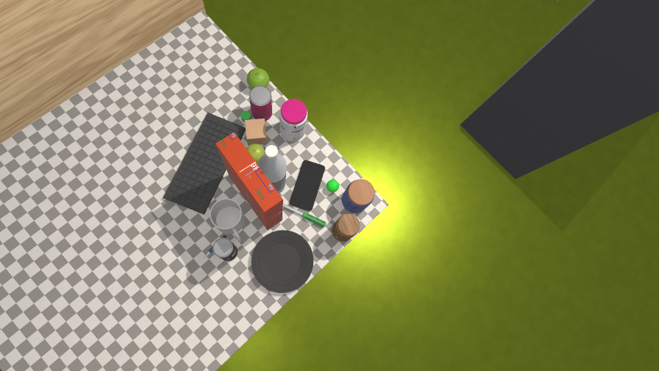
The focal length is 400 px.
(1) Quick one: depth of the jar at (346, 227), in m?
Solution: 1.12 m
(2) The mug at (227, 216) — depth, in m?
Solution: 1.21 m
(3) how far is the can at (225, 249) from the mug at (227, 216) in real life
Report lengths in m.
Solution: 0.17 m
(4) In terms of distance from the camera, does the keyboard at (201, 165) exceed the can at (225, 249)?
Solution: yes
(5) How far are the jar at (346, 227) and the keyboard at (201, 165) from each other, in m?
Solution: 0.48 m
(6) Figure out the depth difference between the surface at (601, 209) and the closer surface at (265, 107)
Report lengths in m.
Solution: 1.03 m
